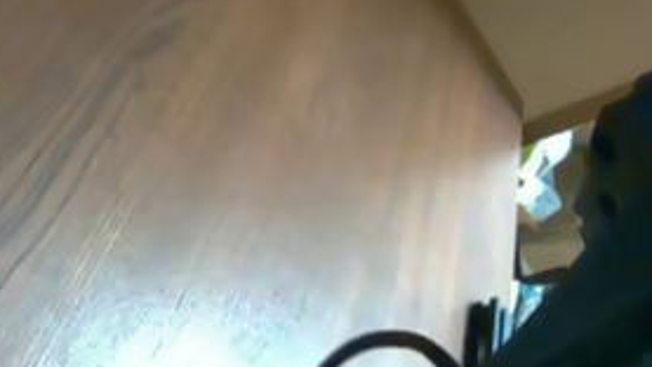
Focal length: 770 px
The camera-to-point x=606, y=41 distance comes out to 82 cm.
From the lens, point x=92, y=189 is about 33 cm away.
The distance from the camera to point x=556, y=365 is 15 cm.
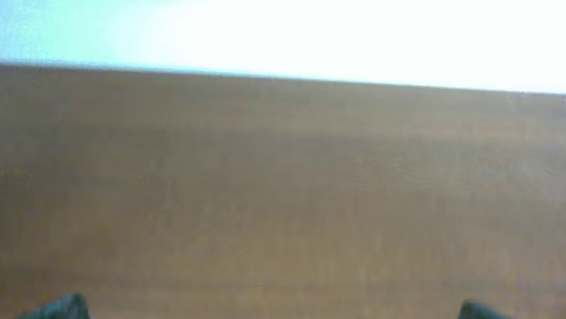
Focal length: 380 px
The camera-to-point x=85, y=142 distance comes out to 49 cm.
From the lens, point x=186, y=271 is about 37 cm away.
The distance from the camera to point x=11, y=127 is 51 cm.
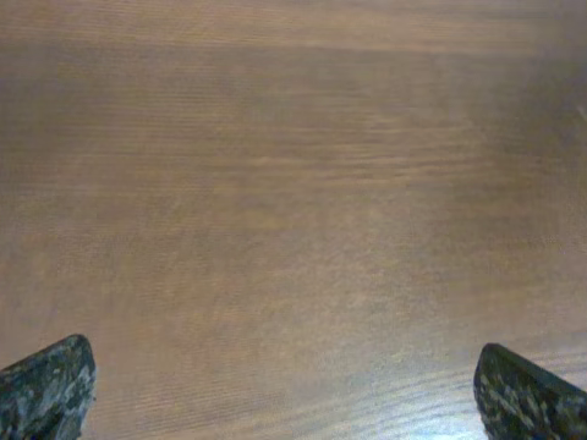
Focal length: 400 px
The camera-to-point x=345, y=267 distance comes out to 26 cm.
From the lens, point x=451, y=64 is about 31 cm away.
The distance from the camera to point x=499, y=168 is 31 cm.
